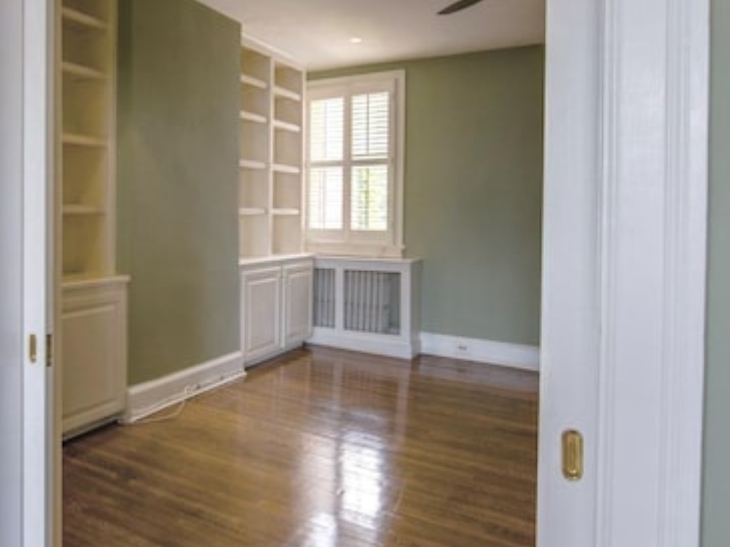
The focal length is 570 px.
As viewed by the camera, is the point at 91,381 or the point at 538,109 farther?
the point at 538,109

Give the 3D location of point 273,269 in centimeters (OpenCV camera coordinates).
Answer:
(-83, -4, 505)

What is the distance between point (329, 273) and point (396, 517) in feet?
10.4

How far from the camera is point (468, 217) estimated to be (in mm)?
5532

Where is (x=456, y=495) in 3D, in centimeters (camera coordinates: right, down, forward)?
(40, 105, 298)

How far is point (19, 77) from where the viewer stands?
1.53 m

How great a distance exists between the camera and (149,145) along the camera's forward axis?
3466 millimetres

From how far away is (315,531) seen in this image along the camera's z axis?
254 cm

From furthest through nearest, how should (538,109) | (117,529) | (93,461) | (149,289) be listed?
(538,109) → (149,289) → (93,461) → (117,529)

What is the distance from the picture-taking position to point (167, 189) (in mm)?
3655

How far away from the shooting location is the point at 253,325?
4787 millimetres

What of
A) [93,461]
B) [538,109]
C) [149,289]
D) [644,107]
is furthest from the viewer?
[538,109]

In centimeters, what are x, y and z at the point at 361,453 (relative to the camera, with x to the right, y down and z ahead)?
(-5, 100, 337)

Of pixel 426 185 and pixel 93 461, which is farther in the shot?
pixel 426 185

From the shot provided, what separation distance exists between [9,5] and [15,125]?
352 mm

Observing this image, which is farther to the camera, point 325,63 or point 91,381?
point 325,63

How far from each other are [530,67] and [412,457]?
352cm

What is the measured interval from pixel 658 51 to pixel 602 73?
7 cm

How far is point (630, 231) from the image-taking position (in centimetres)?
90

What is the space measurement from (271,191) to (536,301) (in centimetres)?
251

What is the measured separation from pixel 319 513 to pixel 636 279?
216 cm

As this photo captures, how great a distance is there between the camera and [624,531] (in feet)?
3.11

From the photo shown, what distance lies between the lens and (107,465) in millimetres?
2926
